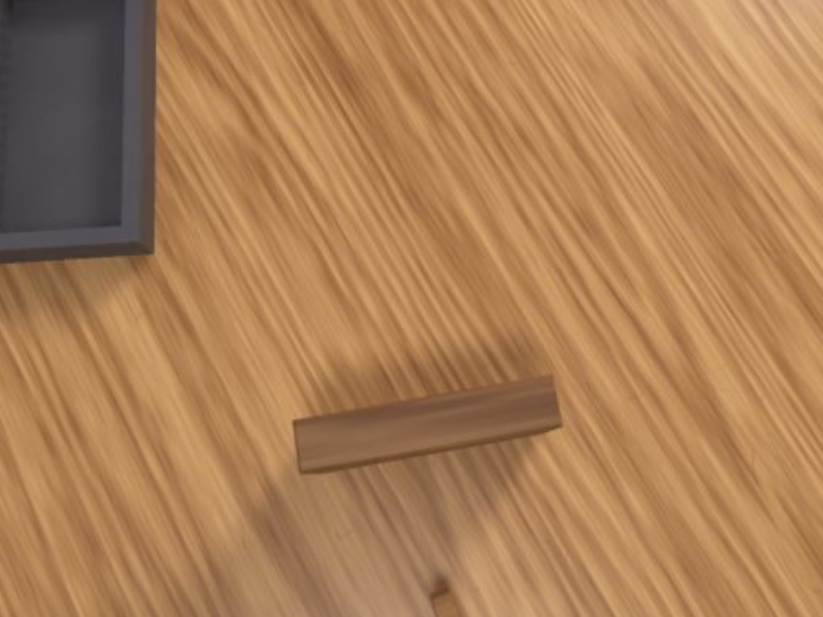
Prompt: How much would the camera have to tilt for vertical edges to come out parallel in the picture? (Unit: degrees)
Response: 79

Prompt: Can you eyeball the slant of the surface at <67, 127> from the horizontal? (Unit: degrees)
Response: 0

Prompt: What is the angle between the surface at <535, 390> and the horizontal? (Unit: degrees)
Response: 0

